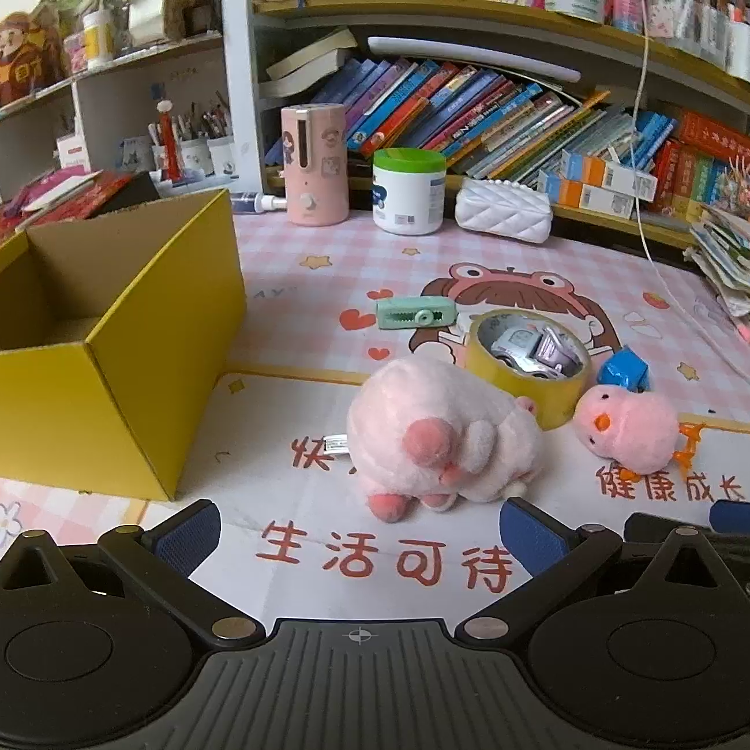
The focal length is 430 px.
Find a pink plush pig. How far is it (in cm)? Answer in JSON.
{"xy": [432, 433], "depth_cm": 17.5}
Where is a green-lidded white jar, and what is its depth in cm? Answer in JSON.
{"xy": [410, 178], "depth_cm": 45.6}
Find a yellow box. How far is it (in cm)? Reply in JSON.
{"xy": [70, 363], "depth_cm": 16.0}
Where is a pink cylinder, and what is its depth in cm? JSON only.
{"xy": [314, 128], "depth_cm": 44.4}
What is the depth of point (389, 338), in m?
0.351
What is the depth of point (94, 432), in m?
0.192
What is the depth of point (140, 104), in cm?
72.3
